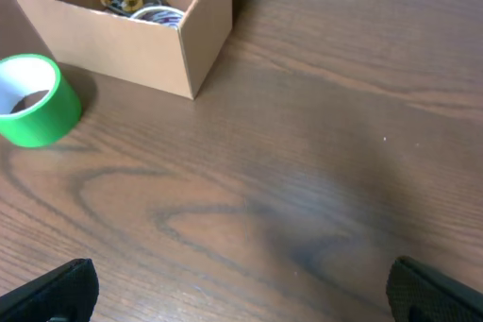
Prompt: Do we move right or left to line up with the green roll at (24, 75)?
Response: Left

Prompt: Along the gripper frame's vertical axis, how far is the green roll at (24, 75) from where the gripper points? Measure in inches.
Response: Up 1.0 in

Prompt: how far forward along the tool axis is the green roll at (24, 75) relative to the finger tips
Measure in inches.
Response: About 10.9 in

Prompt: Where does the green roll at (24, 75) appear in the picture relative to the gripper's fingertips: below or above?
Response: Above

